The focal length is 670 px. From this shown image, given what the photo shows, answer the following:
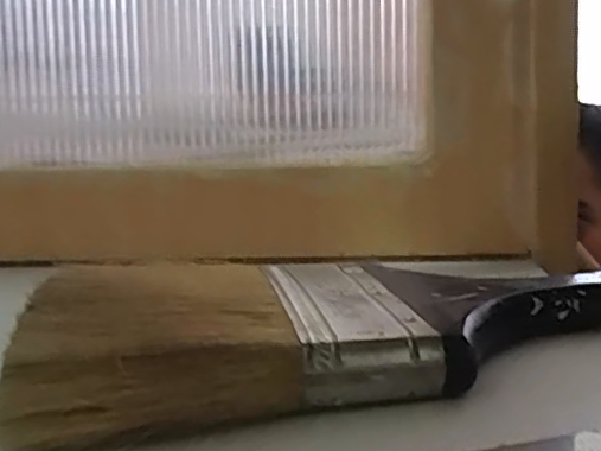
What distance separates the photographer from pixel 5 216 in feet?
1.243

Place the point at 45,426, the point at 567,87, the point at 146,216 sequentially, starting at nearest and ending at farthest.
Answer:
the point at 45,426 < the point at 567,87 < the point at 146,216

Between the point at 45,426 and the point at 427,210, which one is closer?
the point at 45,426

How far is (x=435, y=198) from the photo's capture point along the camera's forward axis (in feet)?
1.130

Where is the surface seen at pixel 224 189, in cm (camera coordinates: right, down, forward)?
(-4.0, -2.0, 36.2)

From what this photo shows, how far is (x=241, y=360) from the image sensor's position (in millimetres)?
170

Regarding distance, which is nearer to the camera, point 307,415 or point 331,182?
point 307,415

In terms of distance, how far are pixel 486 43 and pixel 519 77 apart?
0.025 meters

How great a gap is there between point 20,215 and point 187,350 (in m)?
0.247

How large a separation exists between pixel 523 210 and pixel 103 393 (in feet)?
0.800

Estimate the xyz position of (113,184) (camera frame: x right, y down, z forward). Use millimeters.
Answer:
(-101, -23, 372)

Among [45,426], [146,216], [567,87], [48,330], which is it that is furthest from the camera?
[146,216]

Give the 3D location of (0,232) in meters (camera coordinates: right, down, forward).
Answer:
(-0.165, 0.003, 0.382)

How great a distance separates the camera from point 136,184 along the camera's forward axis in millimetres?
370

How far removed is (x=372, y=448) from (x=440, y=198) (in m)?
0.205

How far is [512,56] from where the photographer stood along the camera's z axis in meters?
0.333

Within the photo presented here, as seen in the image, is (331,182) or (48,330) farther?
(331,182)

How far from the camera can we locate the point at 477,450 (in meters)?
0.154

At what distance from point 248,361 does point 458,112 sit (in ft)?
0.702

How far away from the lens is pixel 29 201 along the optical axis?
376 millimetres

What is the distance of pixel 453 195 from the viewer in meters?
0.344

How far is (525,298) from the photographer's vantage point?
0.224 meters
